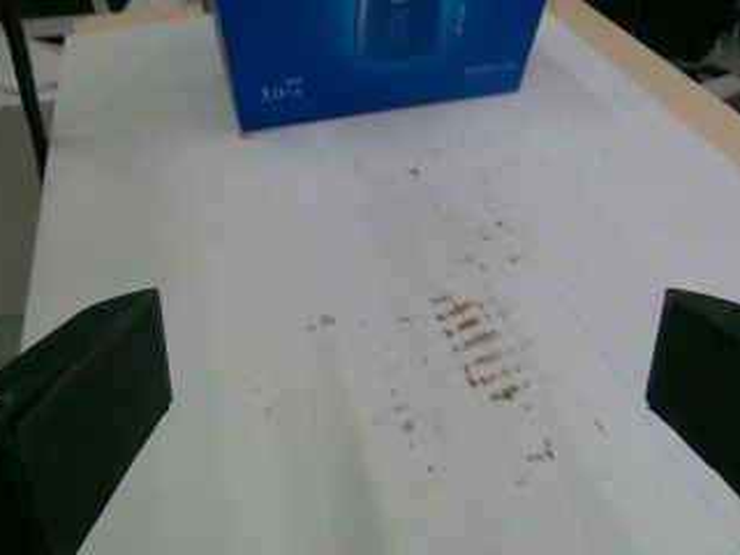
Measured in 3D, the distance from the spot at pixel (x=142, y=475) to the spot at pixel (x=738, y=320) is 234 millimetres.
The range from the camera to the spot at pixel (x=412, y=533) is 216 millimetres.
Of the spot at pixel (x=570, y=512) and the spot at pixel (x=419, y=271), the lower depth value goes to the spot at pixel (x=570, y=512).
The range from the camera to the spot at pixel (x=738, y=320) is 79 millimetres.
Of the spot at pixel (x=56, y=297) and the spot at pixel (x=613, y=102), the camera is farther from the spot at pixel (x=613, y=102).
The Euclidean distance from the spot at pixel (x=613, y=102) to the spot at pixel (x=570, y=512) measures 360 millimetres.
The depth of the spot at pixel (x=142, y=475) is 226 millimetres.
